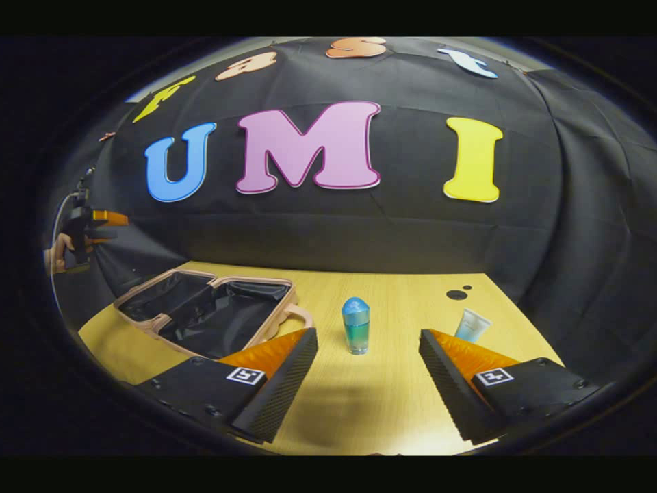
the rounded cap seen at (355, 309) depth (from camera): 10 inches
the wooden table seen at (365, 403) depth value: 8 inches
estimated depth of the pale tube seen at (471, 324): 8 inches
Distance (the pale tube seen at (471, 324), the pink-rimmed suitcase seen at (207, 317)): 21 inches
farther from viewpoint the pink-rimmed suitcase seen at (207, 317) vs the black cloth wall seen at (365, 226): the black cloth wall
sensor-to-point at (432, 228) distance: 19 inches
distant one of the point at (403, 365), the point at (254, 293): the point at (254, 293)
